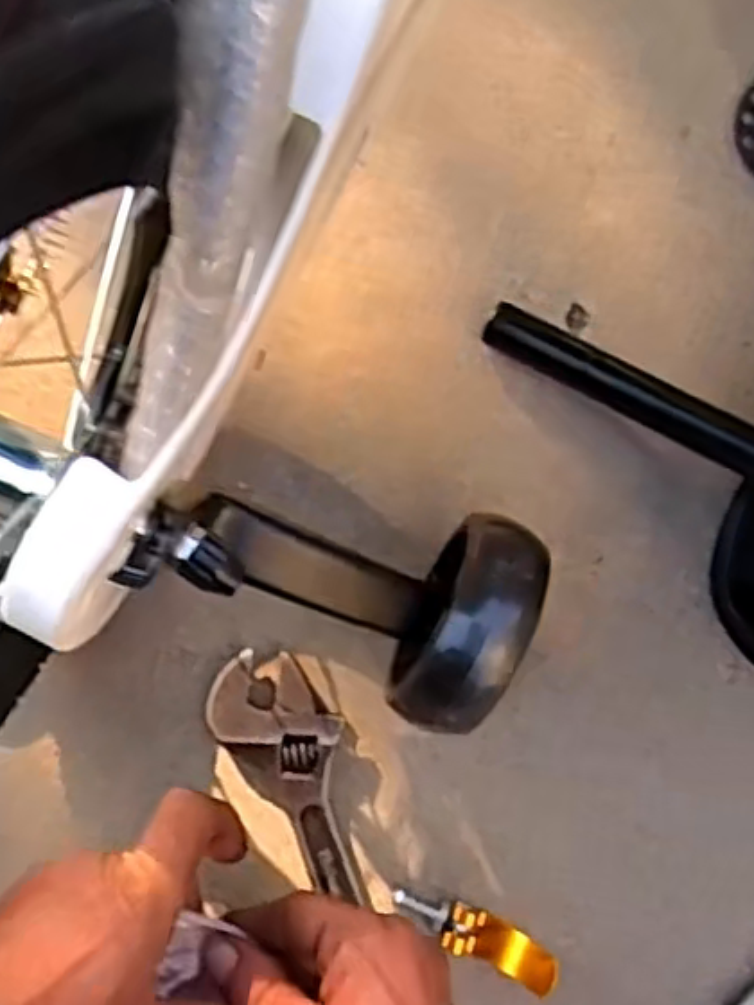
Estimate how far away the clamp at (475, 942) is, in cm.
51.9
